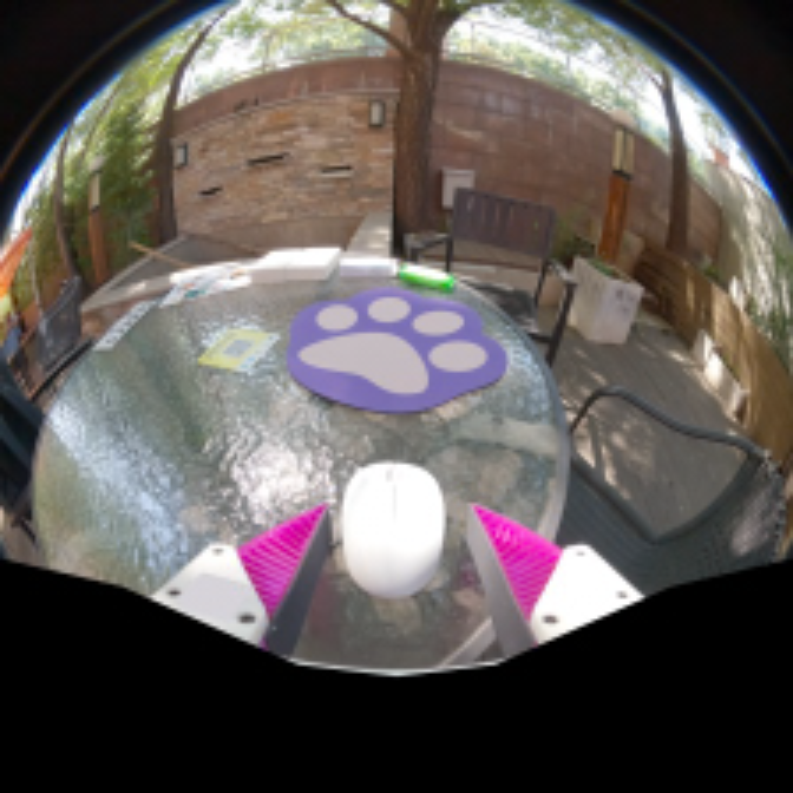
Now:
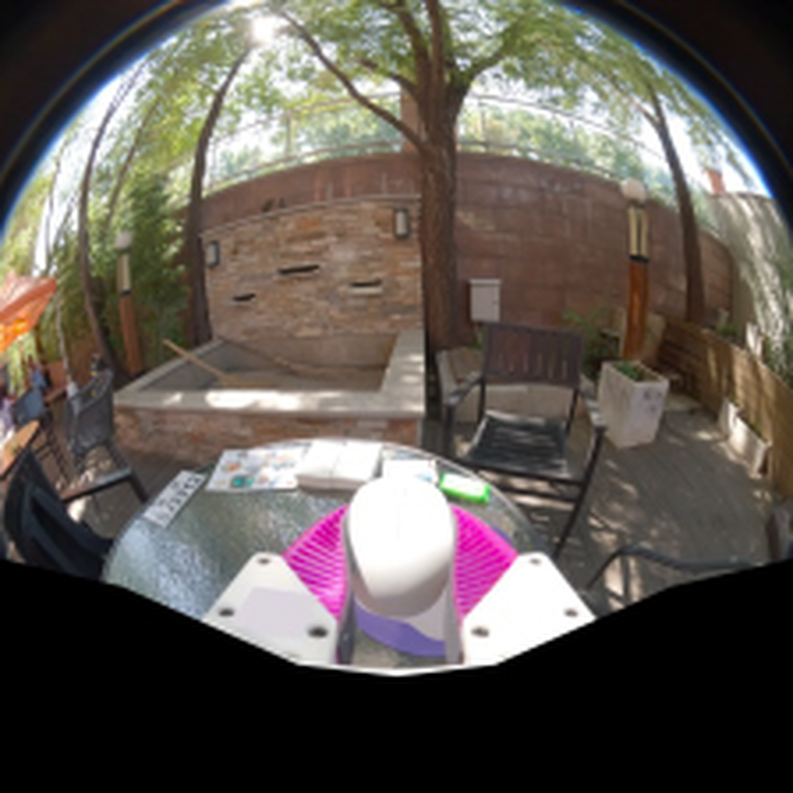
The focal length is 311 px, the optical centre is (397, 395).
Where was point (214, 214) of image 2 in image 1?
[185, 121]
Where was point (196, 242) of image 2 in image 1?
[166, 148]
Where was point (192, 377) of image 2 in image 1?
[157, 271]
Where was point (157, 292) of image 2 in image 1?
[125, 200]
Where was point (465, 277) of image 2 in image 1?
[438, 167]
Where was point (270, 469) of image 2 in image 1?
[226, 279]
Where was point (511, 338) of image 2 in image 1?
[481, 204]
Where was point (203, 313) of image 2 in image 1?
[169, 212]
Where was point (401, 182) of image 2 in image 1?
[380, 79]
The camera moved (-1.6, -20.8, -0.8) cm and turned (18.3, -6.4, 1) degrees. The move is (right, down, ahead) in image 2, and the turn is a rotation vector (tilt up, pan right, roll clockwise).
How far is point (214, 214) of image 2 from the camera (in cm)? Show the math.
Same point in image 1: (185, 121)
Lens distortion: too large to triangulate
Depth ~ 289.4 cm
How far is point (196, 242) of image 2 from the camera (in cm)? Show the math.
Same point in image 1: (166, 148)
Lens distortion: too large to triangulate
Depth ~ 284.2 cm
